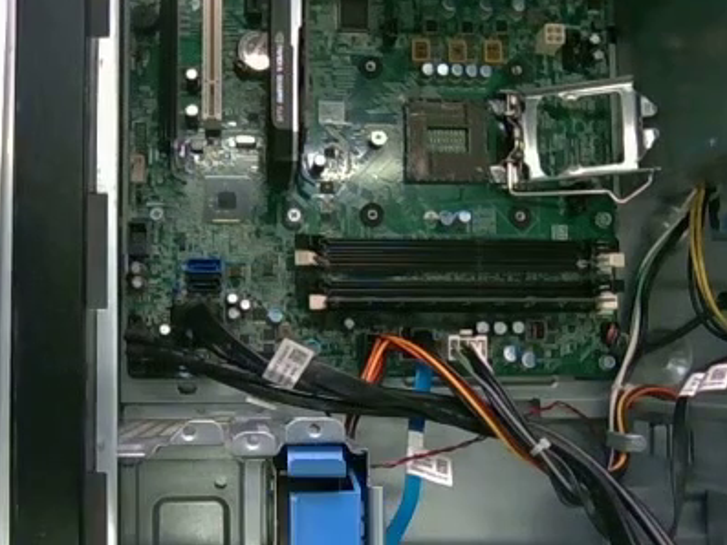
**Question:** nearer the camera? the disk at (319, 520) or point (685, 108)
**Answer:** the disk at (319, 520)

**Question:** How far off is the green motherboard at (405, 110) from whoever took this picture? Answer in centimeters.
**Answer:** approx. 37.2 centimeters

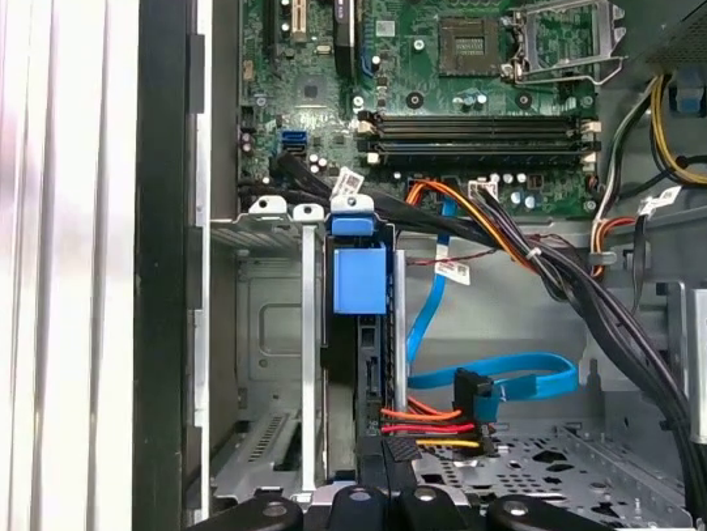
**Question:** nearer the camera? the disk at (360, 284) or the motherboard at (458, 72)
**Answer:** the disk

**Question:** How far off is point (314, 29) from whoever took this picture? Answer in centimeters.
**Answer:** approx. 35.5 centimeters

